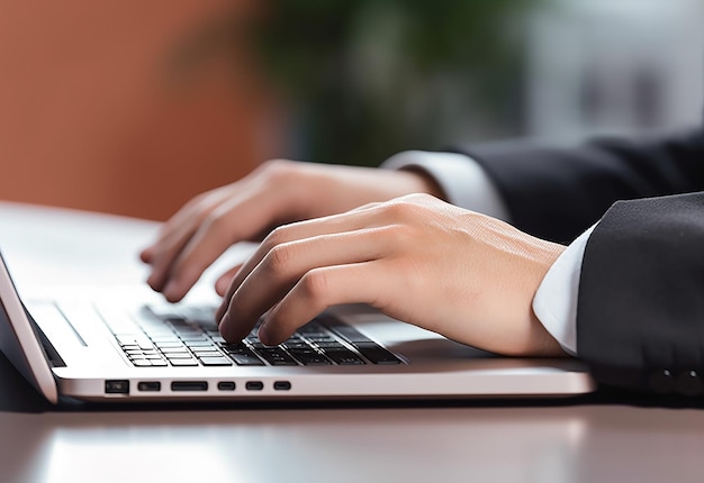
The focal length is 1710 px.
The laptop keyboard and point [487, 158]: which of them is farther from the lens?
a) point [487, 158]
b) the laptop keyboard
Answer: a
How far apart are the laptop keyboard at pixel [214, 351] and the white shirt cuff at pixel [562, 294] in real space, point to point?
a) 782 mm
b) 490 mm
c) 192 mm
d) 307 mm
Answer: c
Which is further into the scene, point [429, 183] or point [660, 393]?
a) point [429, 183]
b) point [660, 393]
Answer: a
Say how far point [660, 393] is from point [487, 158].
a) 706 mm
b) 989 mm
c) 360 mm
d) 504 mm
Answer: d
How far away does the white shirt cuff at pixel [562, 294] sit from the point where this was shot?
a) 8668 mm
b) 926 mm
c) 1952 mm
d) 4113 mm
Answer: b
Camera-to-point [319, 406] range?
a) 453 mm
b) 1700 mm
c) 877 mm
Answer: c
